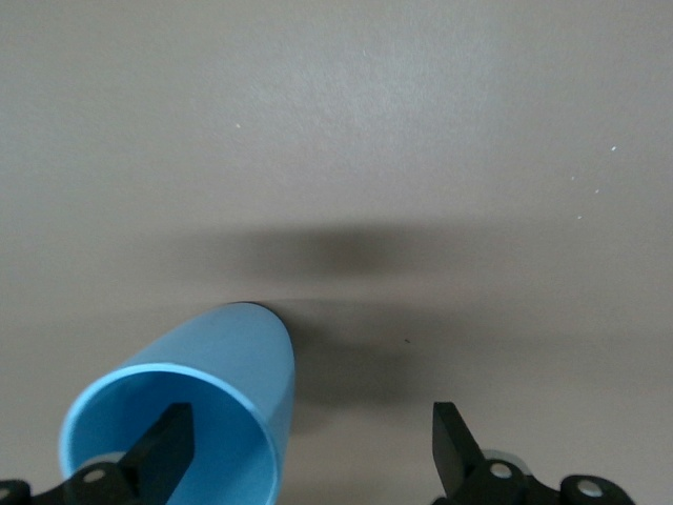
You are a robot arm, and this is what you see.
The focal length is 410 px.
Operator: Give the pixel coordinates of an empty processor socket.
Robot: I can't answer that: there isn't an empty processor socket in the photo.
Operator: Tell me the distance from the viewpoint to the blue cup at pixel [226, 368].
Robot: 15.2 cm
